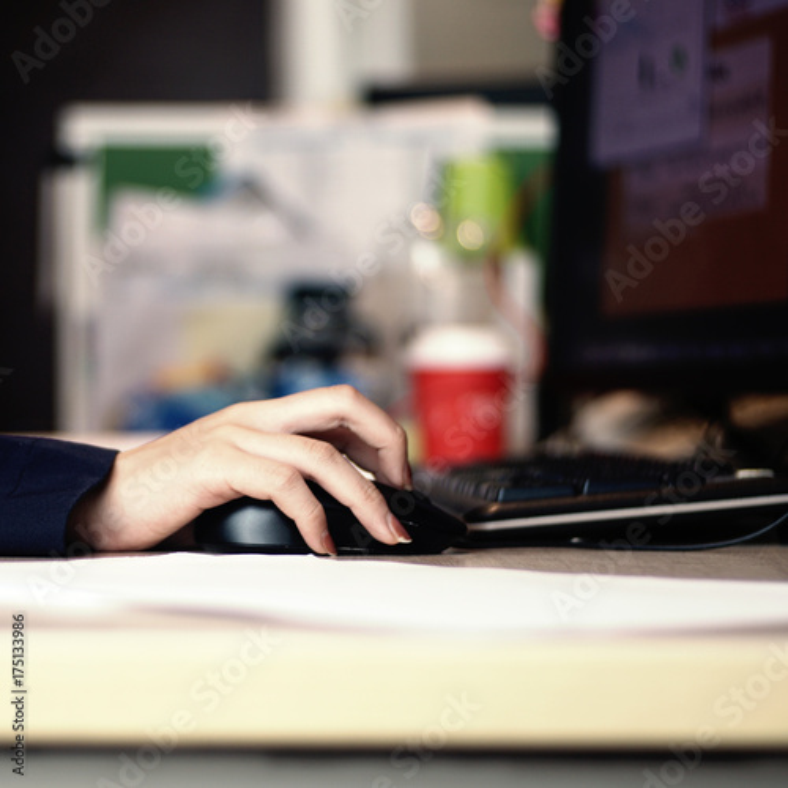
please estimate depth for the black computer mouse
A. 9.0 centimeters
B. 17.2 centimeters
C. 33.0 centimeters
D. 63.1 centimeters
D.
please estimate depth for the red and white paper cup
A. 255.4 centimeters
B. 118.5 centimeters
B.
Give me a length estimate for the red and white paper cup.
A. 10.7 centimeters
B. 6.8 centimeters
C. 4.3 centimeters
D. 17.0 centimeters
A.
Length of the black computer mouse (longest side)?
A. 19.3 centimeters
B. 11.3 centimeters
B.
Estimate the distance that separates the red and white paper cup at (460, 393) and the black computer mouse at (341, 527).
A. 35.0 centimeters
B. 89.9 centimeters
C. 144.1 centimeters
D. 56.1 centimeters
D.
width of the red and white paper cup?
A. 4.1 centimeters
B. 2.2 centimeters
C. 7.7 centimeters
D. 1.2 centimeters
C.
